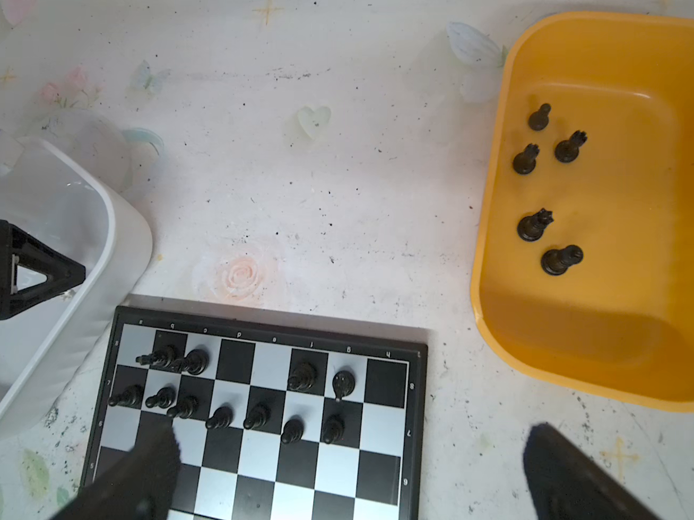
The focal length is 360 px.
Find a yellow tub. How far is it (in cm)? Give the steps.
Location: (625, 23)
Endpoints: (608, 397), (647, 15)
Size in the image = sqrt((647 - 608)**2 + (397 - 15)**2) = 384 px
Actual size ~ 24.6 cm
Depth = focal length * actual size / size in the image = 360 * 24.6 / 384 = 23.1 cm
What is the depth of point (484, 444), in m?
0.276
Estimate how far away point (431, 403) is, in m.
0.287
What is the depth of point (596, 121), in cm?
30.4
